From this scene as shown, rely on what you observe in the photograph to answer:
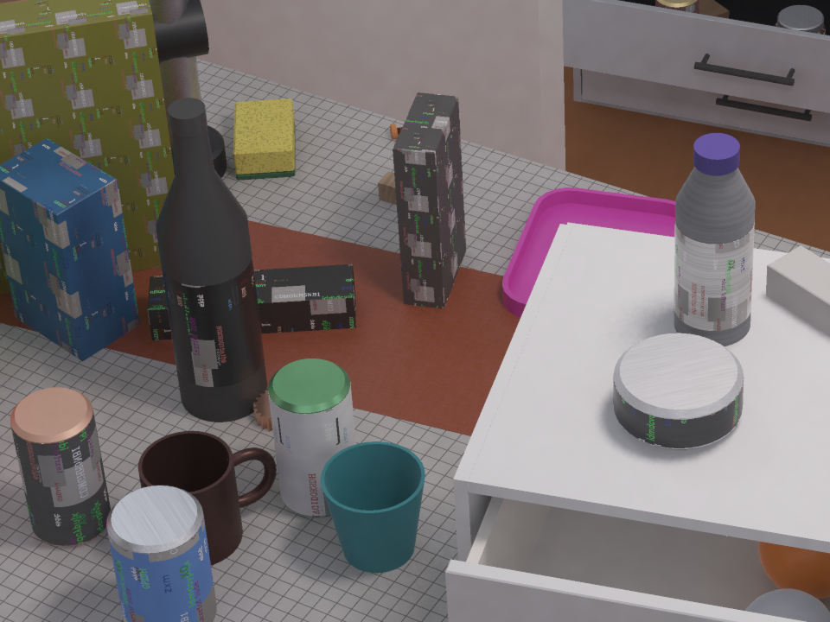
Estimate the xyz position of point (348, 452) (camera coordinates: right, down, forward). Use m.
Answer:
(-0.053, 0.113, 2.044)

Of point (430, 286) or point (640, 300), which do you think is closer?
point (640, 300)

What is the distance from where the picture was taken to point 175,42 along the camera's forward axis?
2354 millimetres

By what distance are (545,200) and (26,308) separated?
1.611 feet

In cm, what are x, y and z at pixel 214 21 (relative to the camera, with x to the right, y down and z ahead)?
(-29.4, -42.5, 374.8)

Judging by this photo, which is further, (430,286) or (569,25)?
(569,25)

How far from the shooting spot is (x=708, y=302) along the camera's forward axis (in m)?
1.720

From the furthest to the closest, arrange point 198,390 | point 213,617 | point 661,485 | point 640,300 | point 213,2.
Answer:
point 213,2 > point 198,390 > point 213,617 > point 640,300 > point 661,485

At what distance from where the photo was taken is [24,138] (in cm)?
224.9

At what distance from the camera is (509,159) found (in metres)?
2.470

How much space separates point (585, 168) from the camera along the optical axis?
13.177 feet

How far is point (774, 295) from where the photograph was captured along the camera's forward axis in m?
1.776

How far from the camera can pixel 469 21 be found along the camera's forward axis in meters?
3.479

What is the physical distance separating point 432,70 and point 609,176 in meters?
0.525

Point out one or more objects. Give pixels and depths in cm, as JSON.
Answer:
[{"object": "sponge", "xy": [264, 139], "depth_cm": 246.0}, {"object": "bottle", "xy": [714, 244], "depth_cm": 168.8}]

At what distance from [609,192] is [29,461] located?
2.133 ft

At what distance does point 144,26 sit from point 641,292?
0.612 m

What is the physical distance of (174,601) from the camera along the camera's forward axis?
1.959 m
